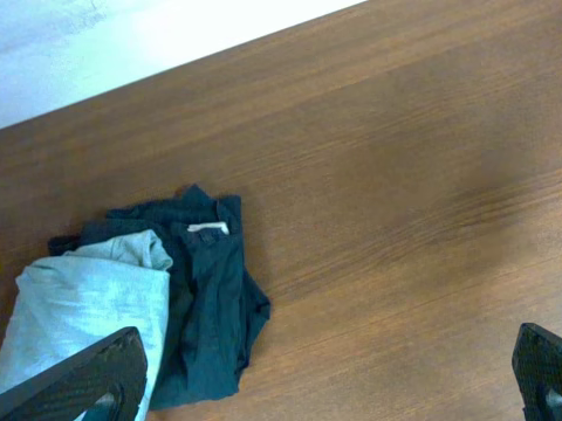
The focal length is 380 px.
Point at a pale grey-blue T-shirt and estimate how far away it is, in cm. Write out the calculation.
Location: (80, 305)
Edge pixels: (13, 311), (166, 327)
Size in the image = sqrt((166 - 13)**2 + (327 - 311)**2) = 154 px
Real size ~ 16.9 cm
Distance from the camera = focal length * real size / size in the image = 380 * 16.9 / 154 = 41.7 cm
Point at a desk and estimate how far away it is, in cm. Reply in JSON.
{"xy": [449, 152], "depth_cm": 52.5}
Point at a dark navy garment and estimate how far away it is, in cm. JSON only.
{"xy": [216, 281], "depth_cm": 42.9}
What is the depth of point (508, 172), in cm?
50.8
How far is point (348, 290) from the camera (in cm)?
47.8
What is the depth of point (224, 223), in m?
0.474
